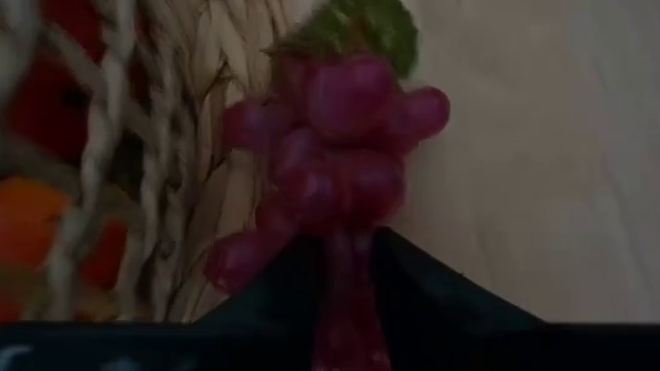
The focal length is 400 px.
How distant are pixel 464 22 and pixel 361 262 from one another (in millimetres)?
112

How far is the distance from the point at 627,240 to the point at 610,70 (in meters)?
0.063

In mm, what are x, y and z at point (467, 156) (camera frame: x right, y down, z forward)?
(52, -11, 155)

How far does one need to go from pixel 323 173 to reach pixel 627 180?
11.9 centimetres

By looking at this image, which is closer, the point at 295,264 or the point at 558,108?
the point at 295,264

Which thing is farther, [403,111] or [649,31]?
[649,31]

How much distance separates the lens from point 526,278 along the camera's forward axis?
14.7 cm

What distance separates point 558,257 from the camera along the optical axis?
5.80 inches

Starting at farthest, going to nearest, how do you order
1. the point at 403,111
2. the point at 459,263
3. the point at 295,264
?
the point at 459,263 → the point at 403,111 → the point at 295,264

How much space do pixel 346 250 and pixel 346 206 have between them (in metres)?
0.011

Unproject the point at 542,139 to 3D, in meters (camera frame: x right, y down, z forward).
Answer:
(0.079, -0.017, 0.153)

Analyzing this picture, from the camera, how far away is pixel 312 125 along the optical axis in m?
0.108

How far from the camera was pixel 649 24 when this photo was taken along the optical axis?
0.496ft

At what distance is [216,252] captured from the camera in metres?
0.104

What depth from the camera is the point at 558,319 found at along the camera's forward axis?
145 millimetres

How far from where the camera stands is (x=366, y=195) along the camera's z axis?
0.102 meters

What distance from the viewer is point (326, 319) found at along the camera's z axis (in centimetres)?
9.8

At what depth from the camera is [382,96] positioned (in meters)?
0.104

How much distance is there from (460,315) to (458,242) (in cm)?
9.2

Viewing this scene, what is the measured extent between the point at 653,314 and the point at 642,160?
5.3cm

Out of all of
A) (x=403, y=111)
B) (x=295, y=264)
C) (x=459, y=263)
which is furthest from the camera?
(x=459, y=263)

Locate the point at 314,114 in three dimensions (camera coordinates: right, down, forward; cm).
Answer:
(-0.4, -1.9, 10.5)

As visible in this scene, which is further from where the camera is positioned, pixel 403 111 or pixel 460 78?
pixel 460 78
